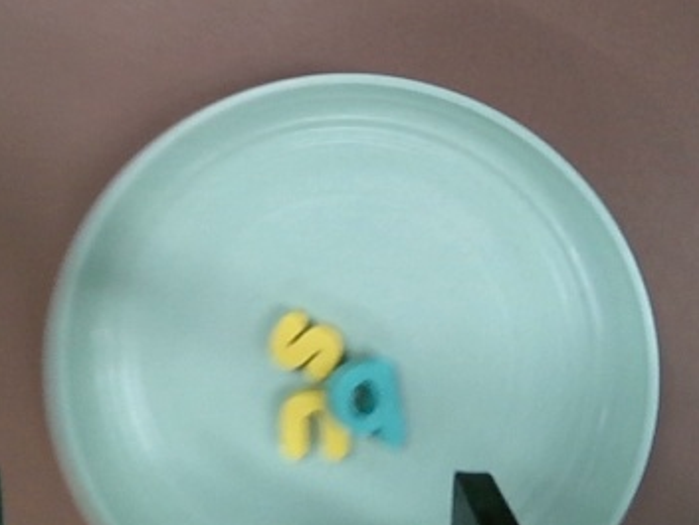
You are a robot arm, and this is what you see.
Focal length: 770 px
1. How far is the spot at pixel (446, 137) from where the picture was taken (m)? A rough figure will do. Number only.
0.25
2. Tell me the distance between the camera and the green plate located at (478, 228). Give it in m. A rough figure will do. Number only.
0.26
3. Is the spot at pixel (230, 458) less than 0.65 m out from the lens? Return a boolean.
True
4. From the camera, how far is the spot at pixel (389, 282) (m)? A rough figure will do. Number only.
0.27
